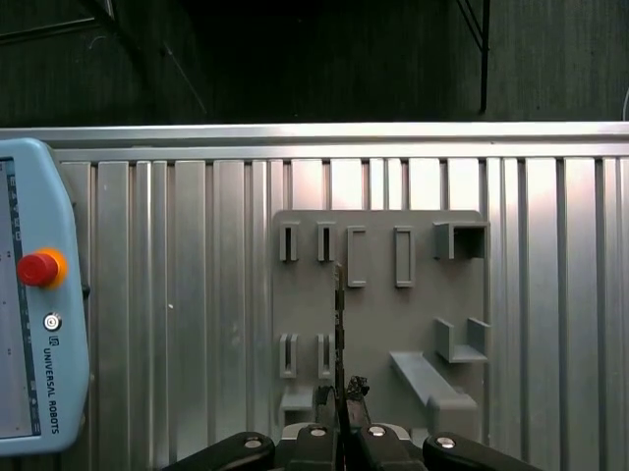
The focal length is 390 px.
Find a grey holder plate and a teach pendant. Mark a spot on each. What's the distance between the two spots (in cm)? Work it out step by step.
Grey holder plate: pixel (378, 295), depth ≈ 38.3 cm
Teach pendant: pixel (34, 325), depth ≈ 35.3 cm
Offset across the image ≈ 32.0 cm
Depth offset = 38.3 - 35.3 = 3.0 cm
Straight-line distance = √(offset across the image² + depth offset²) = √(32.0² + 3.0²) = 32.1 cm
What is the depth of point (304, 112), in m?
1.19
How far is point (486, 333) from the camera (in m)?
0.35
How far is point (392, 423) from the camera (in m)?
0.39
